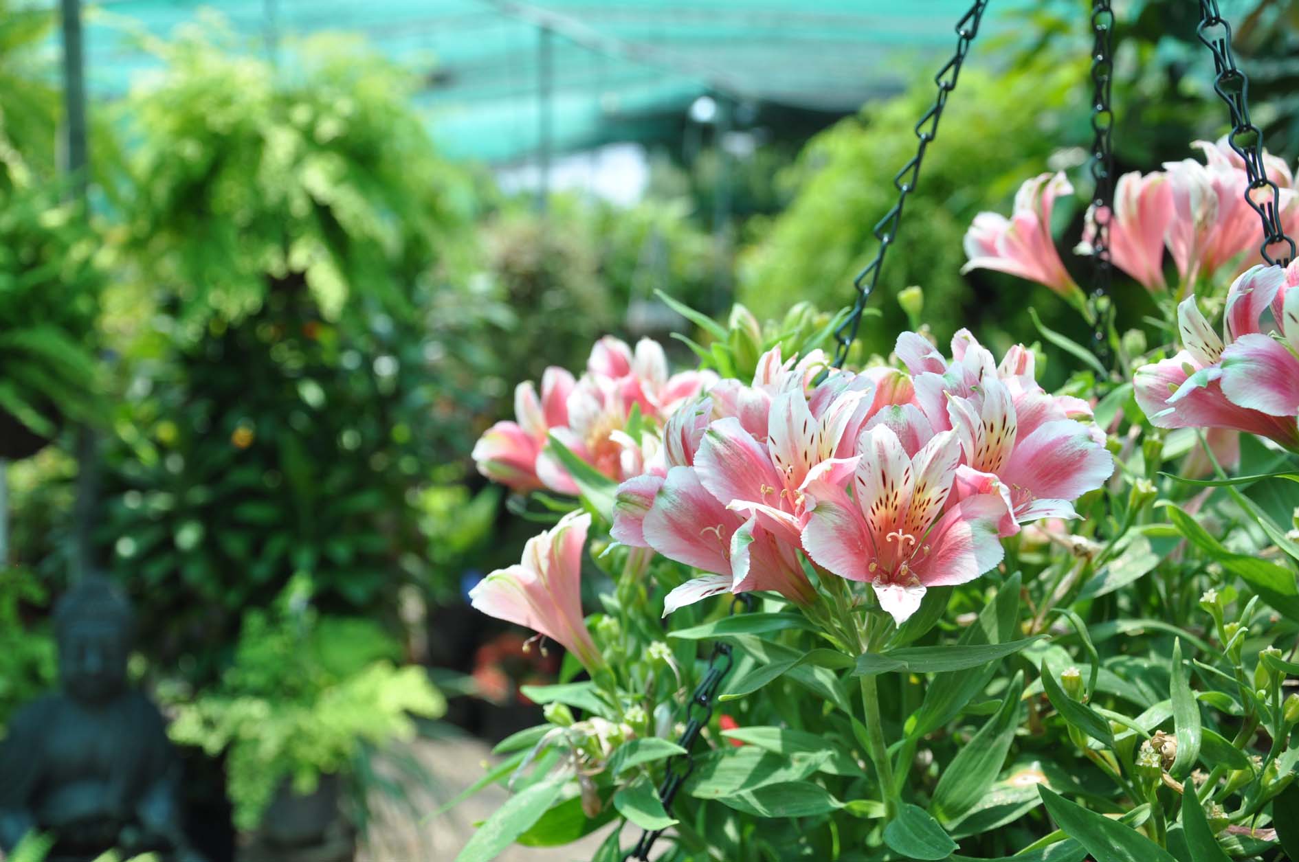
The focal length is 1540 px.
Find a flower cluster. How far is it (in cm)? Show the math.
Pixel: (862, 475)
Edges: (617, 514), (1100, 437)
Apparent span = √((1100 − 617)² + (514 − 437)²) = 489 px
Physical span ≈ 14.7 cm
Depth = focal length × physical span / apparent span = 1540 × 14.7 / 489 = 46.3 cm
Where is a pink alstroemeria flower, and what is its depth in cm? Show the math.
Pixel: (902, 522)
Edges: (811, 517), (995, 530)
Apparent span = √((995 − 811)² + (530 − 517)²) = 184 px
Physical span ≈ 5.5 cm
Depth = focal length × physical span / apparent span = 1540 × 5.5 / 184 = 46.0 cm
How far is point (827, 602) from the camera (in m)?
0.477
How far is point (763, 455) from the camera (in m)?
0.465
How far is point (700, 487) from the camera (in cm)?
46.9
